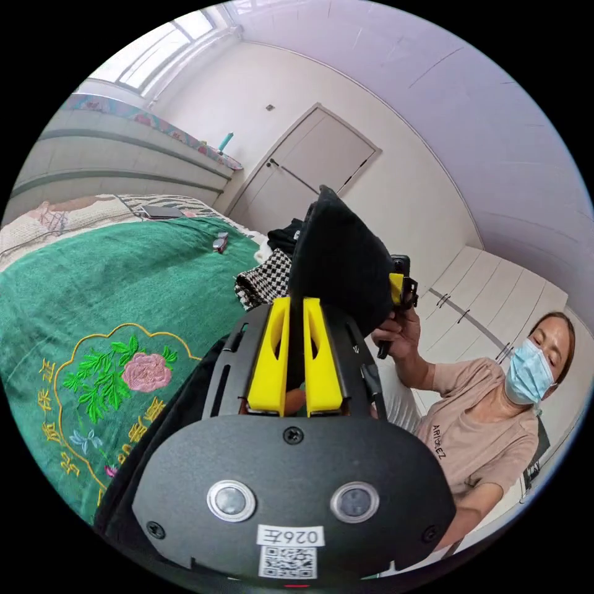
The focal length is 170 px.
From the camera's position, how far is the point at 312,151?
1.76m

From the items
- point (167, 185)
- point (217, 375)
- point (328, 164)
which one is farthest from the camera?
point (328, 164)

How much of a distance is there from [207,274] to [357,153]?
2533 millimetres

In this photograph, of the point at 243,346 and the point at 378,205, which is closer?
the point at 243,346

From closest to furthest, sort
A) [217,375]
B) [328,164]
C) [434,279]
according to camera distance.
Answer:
[217,375] < [328,164] < [434,279]

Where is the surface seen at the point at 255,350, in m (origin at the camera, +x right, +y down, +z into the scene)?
(-0.022, 0.024, 0.081)

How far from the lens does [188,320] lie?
278 mm

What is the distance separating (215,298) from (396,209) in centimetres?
270.7

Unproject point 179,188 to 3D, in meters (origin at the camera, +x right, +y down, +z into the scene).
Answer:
(-1.131, -1.054, 1.190)

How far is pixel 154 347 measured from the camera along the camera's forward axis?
19.9 cm

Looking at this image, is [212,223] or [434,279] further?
[434,279]

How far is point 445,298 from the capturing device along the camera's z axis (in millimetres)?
2332

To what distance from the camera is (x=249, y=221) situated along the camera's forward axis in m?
2.14

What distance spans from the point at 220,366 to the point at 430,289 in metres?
3.57

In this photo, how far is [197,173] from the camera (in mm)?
1269

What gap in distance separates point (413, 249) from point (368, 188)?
1.20 meters

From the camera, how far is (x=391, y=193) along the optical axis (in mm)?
2003

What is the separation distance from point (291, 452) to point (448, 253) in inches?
142.74

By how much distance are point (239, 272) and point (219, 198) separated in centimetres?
212.3

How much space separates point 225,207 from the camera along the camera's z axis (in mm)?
2024

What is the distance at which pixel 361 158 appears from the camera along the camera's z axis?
178.5 centimetres

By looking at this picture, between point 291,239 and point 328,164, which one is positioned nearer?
point 291,239

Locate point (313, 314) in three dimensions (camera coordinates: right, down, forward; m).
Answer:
(0.008, 0.008, 0.105)
